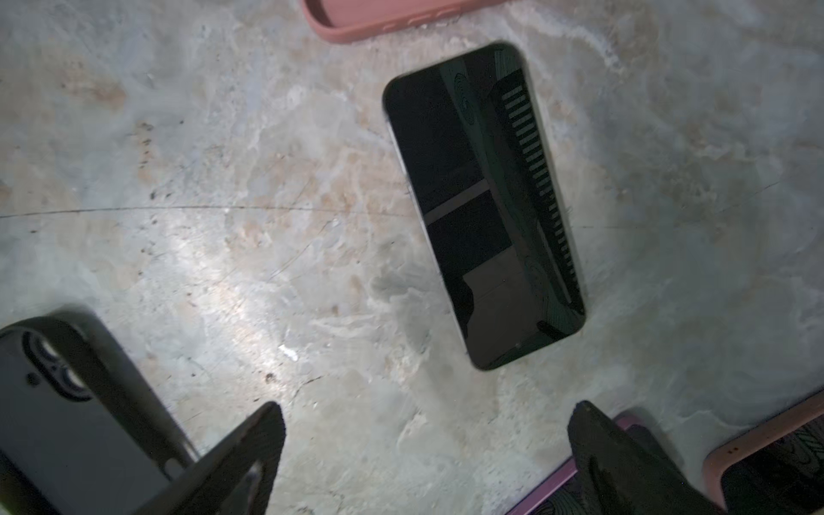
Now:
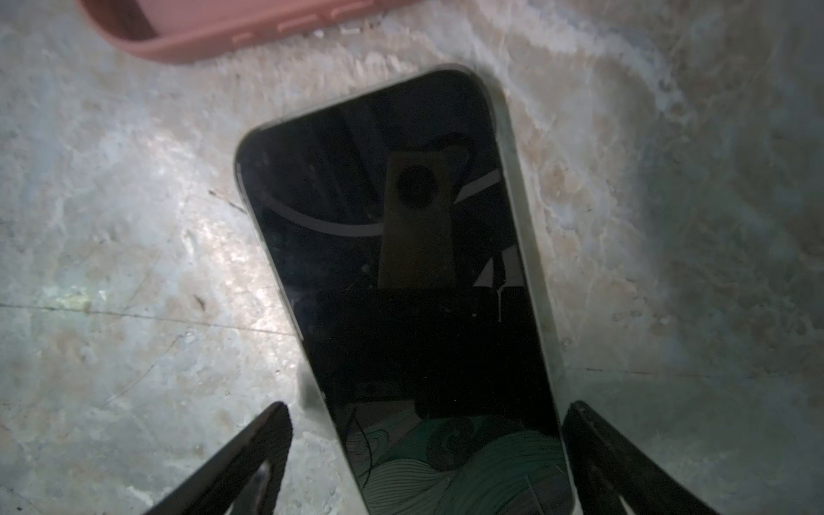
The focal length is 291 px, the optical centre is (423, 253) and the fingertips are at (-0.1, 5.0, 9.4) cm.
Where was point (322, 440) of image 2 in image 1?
[420, 292]
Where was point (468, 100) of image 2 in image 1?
[509, 61]
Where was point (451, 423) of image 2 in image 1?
[509, 260]
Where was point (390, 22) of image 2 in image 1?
[463, 20]
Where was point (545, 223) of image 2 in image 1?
[553, 134]
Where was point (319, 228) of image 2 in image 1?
[429, 138]
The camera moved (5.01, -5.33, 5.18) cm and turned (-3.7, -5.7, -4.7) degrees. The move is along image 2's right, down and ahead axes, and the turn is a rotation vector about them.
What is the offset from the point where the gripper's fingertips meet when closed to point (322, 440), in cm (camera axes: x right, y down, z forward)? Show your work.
Same point in image 1: (420, 292)
Lens distortion: small
Corrected for the turn = (420, 292) rotated by (3.7, 5.7, 4.7) degrees = (447, 274)
Disparity in y = 274 - 440 = -166 px
Pixels from centre = 274 - 253 = 21 px
Depth = (focal length * move down - pixels from centre * move ahead) / disparity = (291 * (-5.33) - 21 * 5.18) / (-166) = (-1551.03 - 108.78) / (-166) = -1659.81 / (-166) = 10.0 cm
Right of the camera ~ -3.5 cm
Down from the camera ~ 6.0 cm
From the fingertips = (right, down, depth) - fingertips = (-3.5, 6.0, 10.0) - (-0.1, 5.0, 9.4) = (-3.4, 1.0, 0.6) cm
Would closing now pinch that exact spot? maybe
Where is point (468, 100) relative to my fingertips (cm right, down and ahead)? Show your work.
Same point in image 1: (509, 61)
Lens distortion: small
Corrected for the turn = (509, 61) rotated by (3.7, 5.7, 4.7) degrees = (564, 34)
Disparity in x = 564 - 468 = 96 px
Pixels from centre = 564 - 423 = 141 px
Depth = (focal length * move right - pixels from centre * move ahead) / disparity = (291 * 5.01 - 141 * 5.18) / 96 = (1457.91 - 730.38) / 96 = 727.53 / 96 = 7.6 cm
Right of the camera ~ 1.2 cm
Down from the camera ~ -3.8 cm
From the fingertips = (right, down, depth) - fingertips = (1.2, -3.8, 7.6) - (-0.1, 5.0, 9.4) = (1.3, -8.8, -1.8) cm
Would closing now pinch that exact spot? no
